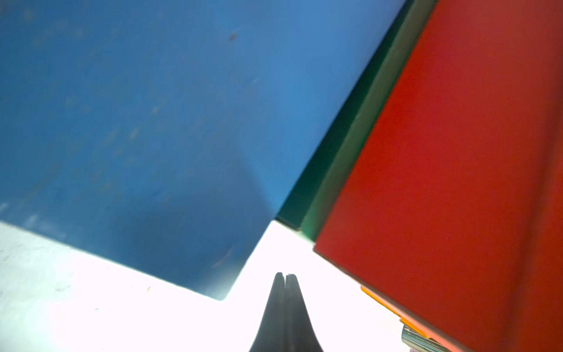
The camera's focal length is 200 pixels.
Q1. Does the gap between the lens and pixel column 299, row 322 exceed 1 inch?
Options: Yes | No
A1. Yes

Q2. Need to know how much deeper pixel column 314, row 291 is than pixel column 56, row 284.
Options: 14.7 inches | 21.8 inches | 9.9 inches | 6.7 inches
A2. 6.7 inches

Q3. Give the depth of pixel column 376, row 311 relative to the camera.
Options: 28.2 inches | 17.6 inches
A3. 17.6 inches

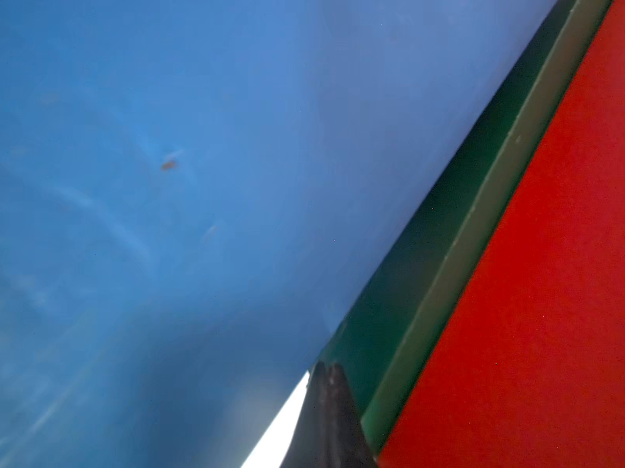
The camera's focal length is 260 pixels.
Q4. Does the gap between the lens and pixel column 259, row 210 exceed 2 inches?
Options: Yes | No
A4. Yes

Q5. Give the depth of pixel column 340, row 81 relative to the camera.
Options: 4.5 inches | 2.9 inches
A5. 2.9 inches

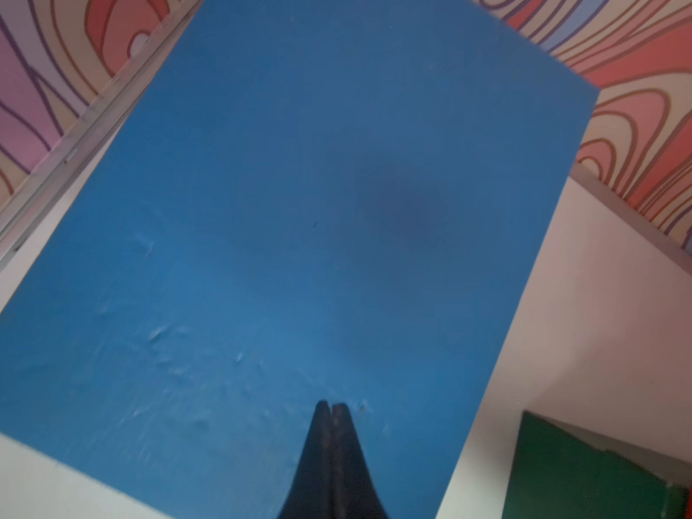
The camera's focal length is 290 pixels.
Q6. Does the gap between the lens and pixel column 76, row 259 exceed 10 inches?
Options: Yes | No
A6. No

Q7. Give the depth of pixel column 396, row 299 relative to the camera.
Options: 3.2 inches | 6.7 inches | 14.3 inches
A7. 6.7 inches

